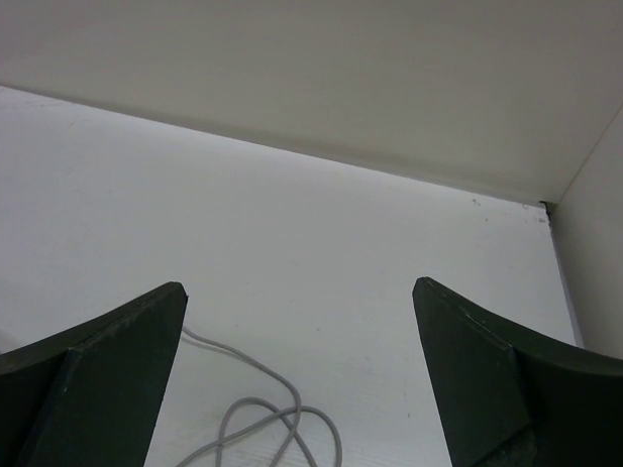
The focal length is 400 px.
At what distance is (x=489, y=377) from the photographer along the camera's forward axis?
0.283ft

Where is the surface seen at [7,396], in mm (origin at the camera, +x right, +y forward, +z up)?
(-49, 64, -26)

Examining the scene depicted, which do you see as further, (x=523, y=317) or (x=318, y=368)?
(x=523, y=317)

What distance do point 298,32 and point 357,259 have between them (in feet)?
1.100

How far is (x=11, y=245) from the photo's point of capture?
1.583 ft

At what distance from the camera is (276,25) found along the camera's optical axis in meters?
0.571

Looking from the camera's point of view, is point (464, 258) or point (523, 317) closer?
point (523, 317)

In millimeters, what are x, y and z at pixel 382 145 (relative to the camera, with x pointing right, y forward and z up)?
(116, 658, 145)

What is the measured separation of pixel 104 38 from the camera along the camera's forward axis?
0.645m

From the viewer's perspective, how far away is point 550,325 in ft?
1.510

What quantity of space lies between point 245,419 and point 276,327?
101 millimetres

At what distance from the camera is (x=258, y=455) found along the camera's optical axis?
0.339 meters

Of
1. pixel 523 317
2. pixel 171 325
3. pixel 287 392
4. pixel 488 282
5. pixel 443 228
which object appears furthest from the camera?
pixel 443 228

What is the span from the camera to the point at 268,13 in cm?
56.2

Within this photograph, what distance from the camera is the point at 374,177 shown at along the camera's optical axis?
0.645m

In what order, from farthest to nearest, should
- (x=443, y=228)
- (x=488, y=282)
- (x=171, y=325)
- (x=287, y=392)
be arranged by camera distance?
(x=443, y=228), (x=488, y=282), (x=287, y=392), (x=171, y=325)

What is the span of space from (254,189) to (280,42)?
0.218 meters

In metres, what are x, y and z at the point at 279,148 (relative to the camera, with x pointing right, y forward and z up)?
(-0.057, 0.705, 0.149)

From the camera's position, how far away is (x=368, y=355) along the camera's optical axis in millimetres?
416

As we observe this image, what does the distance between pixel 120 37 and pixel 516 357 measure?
0.743m

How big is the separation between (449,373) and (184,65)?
66.5cm

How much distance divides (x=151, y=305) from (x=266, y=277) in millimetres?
362
